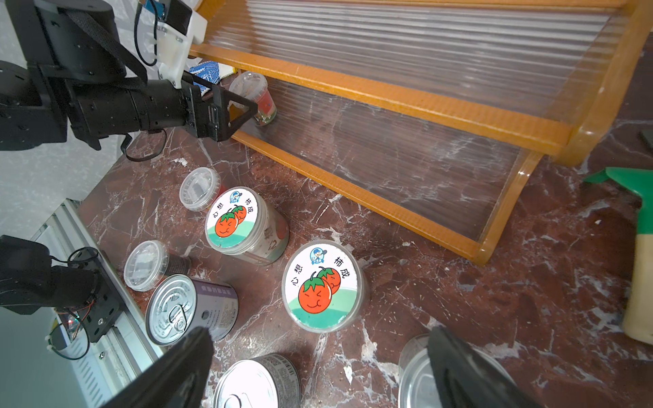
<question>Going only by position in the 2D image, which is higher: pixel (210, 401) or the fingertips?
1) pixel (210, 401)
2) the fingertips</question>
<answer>2) the fingertips</answer>
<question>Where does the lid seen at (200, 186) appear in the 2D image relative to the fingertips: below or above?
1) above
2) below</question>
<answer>1) above</answer>
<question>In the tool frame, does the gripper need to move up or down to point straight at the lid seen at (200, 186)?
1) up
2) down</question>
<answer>2) down</answer>
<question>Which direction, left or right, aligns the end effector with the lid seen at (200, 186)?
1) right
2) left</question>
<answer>2) left</answer>
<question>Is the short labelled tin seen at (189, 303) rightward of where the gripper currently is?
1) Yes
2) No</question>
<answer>2) No</answer>
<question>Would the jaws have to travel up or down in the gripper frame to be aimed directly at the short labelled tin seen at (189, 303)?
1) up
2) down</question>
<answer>2) down</answer>
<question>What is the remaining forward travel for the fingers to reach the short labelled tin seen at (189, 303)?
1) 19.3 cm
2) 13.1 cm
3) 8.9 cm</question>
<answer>2) 13.1 cm</answer>
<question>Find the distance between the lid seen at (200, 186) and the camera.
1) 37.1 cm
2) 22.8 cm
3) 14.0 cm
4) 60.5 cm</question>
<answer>1) 37.1 cm</answer>
